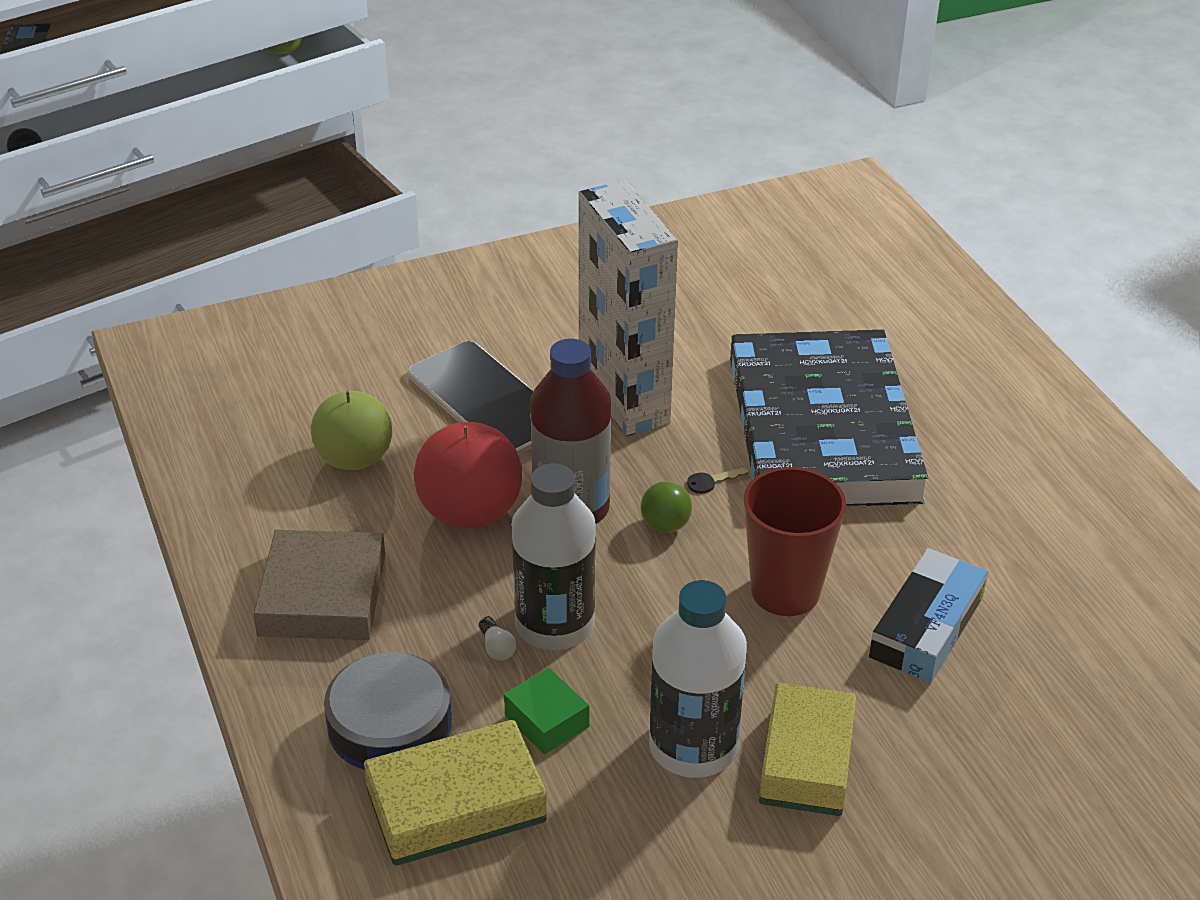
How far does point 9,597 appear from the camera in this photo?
7.350 feet

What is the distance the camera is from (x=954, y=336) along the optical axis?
5.261ft

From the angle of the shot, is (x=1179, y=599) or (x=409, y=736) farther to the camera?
(x=1179, y=599)

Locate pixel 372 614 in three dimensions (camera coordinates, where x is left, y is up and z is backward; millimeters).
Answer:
(166, -120, -1334)

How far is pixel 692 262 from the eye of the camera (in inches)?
66.38

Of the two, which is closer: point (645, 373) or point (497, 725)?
point (497, 725)

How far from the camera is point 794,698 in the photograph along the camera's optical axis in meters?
1.25

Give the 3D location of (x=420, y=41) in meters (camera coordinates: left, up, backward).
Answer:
(0.324, 0.738, -3.305)

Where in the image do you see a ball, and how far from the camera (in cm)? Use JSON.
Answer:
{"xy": [666, 507], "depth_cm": 138.5}

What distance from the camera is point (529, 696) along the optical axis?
1.25 m

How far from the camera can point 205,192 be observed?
2700 mm

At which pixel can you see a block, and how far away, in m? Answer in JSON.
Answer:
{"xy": [546, 710], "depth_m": 1.246}

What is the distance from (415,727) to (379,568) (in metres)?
0.18

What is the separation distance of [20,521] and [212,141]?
54.8 cm

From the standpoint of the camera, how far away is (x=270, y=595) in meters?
1.32

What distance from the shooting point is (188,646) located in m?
2.18

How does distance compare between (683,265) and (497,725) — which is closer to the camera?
(497,725)

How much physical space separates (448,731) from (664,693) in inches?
6.29

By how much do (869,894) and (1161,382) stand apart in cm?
158.8
